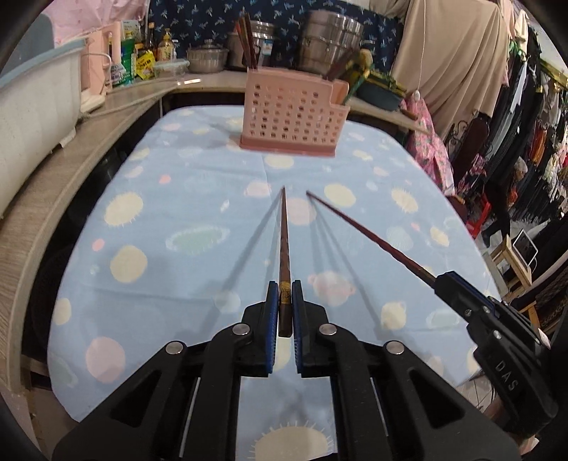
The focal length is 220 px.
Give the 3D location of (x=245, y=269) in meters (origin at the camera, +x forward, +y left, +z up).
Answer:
(0.219, 0.040, -0.040)

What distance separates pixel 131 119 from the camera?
0.990ft

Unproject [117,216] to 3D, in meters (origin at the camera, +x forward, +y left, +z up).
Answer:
(0.226, 0.221, 0.018)

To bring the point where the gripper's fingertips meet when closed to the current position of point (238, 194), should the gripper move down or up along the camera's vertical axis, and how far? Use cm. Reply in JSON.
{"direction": "up", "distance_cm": 8.3}

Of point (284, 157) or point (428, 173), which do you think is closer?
point (284, 157)

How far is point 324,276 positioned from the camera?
0.752ft

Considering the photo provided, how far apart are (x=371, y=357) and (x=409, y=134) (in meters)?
1.155

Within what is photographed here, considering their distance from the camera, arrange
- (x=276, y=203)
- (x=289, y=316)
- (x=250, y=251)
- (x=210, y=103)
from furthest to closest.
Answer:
(x=210, y=103) → (x=276, y=203) → (x=250, y=251) → (x=289, y=316)

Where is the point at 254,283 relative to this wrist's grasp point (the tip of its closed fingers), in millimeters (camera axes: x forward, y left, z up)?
(80, 30, -18)

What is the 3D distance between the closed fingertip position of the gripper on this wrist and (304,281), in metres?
0.095

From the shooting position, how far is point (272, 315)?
0.088 metres

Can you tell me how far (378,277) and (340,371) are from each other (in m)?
0.210

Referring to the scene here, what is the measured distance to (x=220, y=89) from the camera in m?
0.560

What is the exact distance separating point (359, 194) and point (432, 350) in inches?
10.21

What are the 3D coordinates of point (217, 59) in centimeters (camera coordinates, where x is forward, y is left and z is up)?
(66.6, 27.8, 70.2)

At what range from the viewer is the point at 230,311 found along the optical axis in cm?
18.7

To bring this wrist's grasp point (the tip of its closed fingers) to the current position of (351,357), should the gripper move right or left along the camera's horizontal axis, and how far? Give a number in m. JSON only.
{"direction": "right", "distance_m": 0.021}

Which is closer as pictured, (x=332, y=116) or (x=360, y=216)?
(x=360, y=216)

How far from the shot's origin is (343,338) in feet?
0.225

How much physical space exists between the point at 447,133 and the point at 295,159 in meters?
1.429

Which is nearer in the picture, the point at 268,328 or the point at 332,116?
the point at 268,328

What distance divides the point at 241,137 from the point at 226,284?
29.1 cm

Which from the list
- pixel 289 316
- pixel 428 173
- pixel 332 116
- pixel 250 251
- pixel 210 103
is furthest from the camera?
pixel 428 173

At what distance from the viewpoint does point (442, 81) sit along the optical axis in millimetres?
865

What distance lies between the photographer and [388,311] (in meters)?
0.211

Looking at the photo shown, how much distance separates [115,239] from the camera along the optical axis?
0.205m

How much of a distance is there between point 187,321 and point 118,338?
2.95 inches
